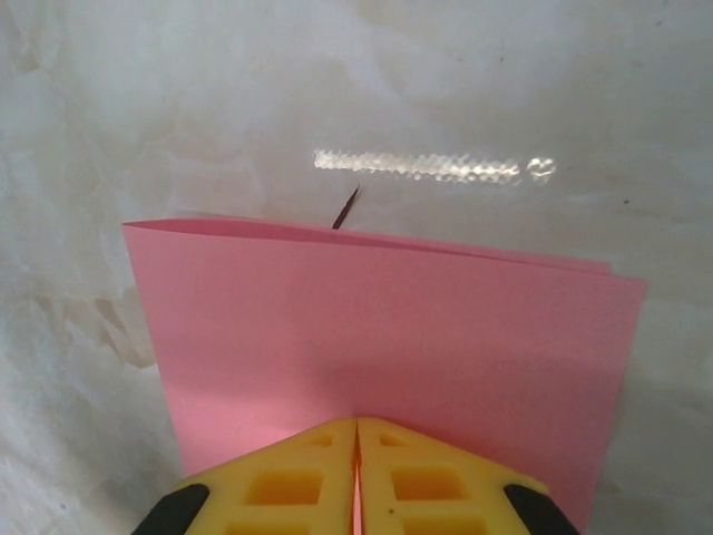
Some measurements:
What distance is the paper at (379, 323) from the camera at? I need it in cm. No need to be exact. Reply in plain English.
Along the camera's viewing axis, the paper at (379, 323) is 8 centimetres out.

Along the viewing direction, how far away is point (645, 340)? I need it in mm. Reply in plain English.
Point (645, 340) lies at roughly 63 millimetres from the camera.

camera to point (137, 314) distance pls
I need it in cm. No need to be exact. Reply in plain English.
The range from the camera to point (137, 314) is 12 centimetres.

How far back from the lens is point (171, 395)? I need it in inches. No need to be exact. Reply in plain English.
Point (171, 395) appears at a camera distance of 5 inches.

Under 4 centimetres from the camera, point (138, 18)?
No

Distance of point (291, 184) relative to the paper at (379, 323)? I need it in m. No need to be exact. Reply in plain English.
The distance of the paper at (379, 323) from point (291, 184) is about 0.03 metres.

